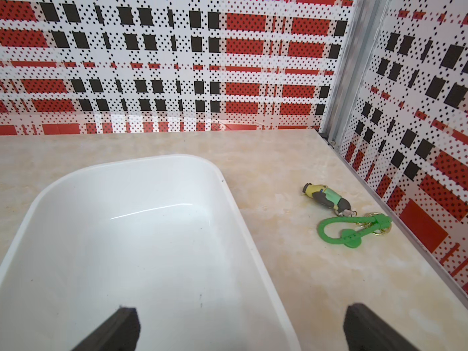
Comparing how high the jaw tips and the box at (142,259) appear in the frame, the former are lower.
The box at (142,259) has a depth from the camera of 232 millimeters.
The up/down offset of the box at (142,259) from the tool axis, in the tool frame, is 69 millimeters down.
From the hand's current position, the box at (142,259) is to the left.
